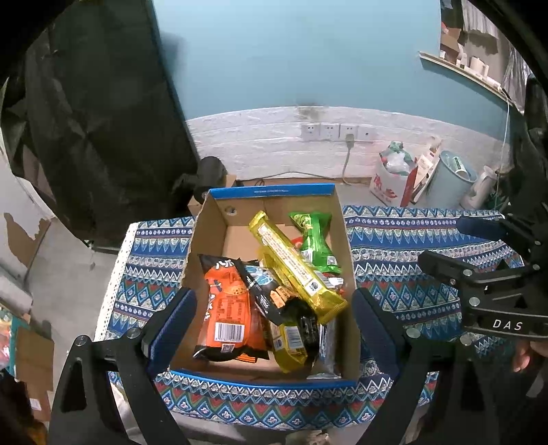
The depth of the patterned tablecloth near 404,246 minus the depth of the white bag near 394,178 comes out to -34.8 cm.
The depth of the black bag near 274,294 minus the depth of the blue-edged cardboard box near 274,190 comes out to -13.0 cm.
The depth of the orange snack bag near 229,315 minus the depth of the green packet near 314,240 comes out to -9.5 cm.
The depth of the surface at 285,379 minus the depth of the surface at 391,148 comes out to -51.4 cm.
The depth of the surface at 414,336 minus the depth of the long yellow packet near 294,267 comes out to -21.9 cm.
